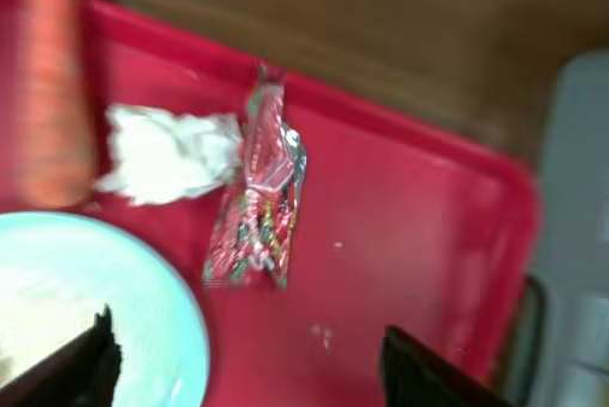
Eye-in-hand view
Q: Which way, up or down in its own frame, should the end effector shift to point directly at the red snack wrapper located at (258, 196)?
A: In the gripper frame, the vertical direction toward the red snack wrapper located at (258, 196) is down.
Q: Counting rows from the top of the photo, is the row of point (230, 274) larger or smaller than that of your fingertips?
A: The row number is smaller for point (230, 274).
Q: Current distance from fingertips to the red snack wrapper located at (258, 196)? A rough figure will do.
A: Close to 15 cm.
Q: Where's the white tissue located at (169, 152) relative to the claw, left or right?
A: Left, as far as I can tell.
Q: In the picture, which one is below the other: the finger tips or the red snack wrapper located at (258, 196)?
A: The finger tips appear below the red snack wrapper located at (258, 196) in the picture.
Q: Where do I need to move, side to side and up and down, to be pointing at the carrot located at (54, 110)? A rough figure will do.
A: It needs 9 cm to the left and 3 cm up.
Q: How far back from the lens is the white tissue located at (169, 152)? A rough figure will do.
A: I'd say 20 cm.
